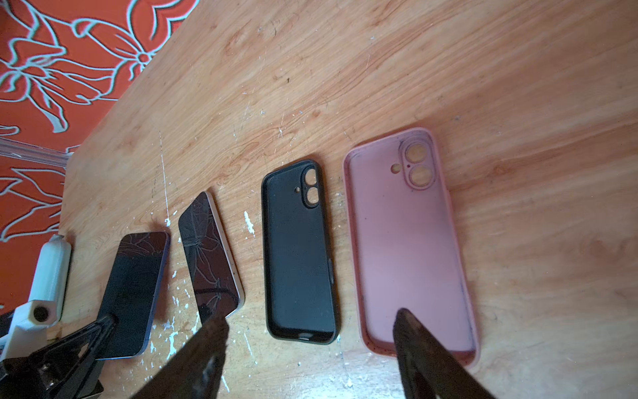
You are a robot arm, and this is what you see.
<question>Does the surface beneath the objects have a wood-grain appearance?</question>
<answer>Yes, the surface has a visible wood-grain appearance.</answer>
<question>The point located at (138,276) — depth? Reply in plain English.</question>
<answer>Relative to the camera, the point located at (138,276) sits at a depth of 0.325 metres.</answer>
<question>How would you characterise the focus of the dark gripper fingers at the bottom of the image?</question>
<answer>The dark gripper fingers at the bottom appear blurred and out of focus.</answer>
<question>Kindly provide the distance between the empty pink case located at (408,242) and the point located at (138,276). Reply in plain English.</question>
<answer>The empty pink case located at (408,242) and the point located at (138,276) are 0.369 metres apart.</answer>
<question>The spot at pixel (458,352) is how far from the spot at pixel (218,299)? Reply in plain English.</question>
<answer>The distance of the spot at pixel (218,299) from the spot at pixel (458,352) is about 0.226 metres.</answer>
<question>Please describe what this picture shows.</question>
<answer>The picture shows two phones and two empty phone cases, one black and one pink, laid out on a wooden surface, with parts of a robot or gripper visible at the lower edge.</answer>
